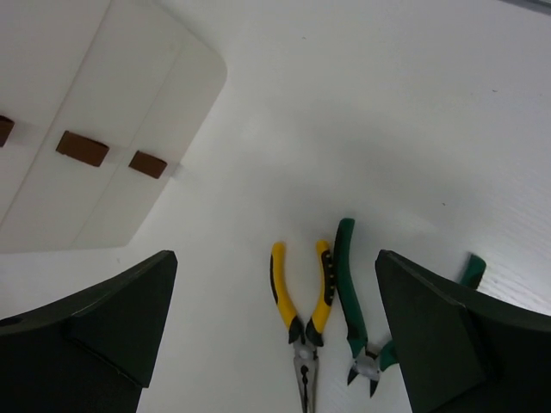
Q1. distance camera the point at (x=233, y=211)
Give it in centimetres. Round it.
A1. 36 centimetres.

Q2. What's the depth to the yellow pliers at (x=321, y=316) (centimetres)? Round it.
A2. 31 centimetres.

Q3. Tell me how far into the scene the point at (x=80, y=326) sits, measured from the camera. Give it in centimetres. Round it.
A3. 8 centimetres.

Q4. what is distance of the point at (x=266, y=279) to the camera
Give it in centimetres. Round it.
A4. 34 centimetres.

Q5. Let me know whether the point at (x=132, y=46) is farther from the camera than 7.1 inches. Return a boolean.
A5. True

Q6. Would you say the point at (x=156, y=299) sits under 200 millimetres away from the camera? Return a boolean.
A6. True

